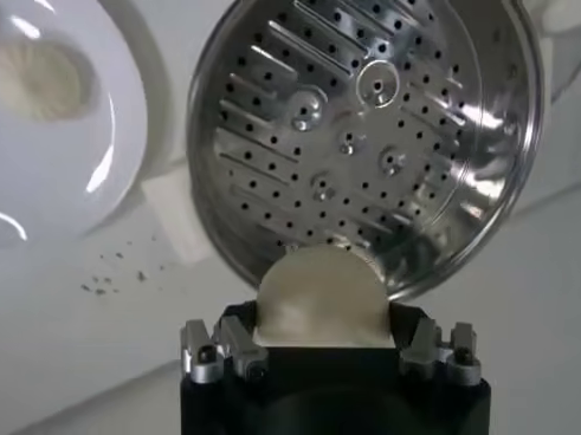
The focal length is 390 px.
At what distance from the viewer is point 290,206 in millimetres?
382

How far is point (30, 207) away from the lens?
1.498 feet

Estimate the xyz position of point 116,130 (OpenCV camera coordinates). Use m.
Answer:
(-0.195, -0.097, 0.440)

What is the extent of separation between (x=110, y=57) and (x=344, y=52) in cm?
24.6

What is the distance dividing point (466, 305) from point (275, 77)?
1.279ft

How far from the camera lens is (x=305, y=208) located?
1.268 feet

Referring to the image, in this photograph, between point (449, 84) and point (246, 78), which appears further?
point (449, 84)

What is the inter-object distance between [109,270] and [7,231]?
0.395 ft

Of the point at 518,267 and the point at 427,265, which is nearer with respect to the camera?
the point at 427,265

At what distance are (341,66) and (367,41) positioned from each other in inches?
1.19

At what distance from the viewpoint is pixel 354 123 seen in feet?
1.183

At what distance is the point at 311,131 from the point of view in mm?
356

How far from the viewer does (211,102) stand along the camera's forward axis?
1.069 feet

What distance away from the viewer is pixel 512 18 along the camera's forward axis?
0.919 ft

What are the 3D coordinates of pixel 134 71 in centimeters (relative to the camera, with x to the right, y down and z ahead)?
(-16.4, -15.4, 41.2)

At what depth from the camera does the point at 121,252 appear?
51.3 cm

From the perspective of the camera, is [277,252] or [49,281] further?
[49,281]
